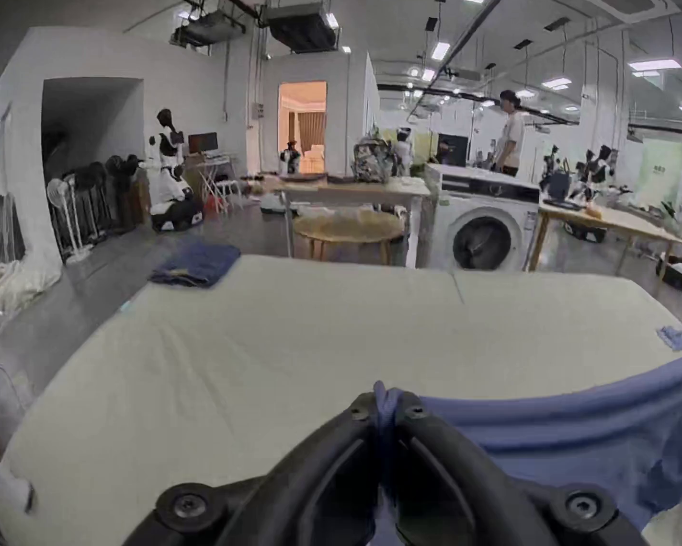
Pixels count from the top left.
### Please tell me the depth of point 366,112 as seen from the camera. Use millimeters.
5792 millimeters

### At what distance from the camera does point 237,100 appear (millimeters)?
4935 millimeters

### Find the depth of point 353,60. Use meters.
4.916 meters

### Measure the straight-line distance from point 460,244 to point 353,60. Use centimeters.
577.2 centimeters

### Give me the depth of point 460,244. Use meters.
1.433 meters

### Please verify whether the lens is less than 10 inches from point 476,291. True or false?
false

